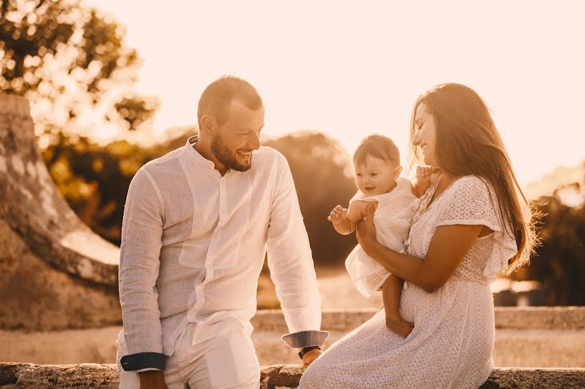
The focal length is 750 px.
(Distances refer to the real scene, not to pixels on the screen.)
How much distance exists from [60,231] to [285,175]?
3.93 meters

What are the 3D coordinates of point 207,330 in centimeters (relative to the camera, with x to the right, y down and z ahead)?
(-35, 57, 315)

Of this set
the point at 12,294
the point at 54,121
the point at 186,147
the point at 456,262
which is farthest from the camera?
the point at 54,121

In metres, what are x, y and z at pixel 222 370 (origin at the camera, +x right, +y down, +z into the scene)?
(-0.29, 0.72, 3.09)

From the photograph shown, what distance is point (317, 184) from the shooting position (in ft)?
72.3

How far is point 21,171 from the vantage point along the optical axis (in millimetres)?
6969

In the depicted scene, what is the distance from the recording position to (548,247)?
11336 millimetres

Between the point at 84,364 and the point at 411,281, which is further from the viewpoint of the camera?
the point at 84,364

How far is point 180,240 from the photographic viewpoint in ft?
10.6

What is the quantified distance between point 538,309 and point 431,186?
4.23 metres

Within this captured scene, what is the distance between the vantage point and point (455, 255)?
108 inches

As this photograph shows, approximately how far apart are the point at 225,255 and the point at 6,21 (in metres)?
16.7

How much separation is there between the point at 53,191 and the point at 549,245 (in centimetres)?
747

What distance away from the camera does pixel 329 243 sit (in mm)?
22906

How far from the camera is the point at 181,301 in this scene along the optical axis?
321cm

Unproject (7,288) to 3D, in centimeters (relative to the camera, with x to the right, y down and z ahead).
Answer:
(-252, 83, 666)

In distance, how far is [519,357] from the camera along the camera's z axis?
6652mm

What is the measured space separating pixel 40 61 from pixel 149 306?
1755 centimetres

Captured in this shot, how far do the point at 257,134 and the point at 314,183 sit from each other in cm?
1875

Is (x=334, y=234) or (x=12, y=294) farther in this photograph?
(x=334, y=234)

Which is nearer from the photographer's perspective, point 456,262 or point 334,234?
point 456,262

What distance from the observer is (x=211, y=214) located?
3.25m

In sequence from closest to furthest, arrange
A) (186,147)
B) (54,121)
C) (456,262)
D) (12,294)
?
(456,262) → (186,147) → (12,294) → (54,121)
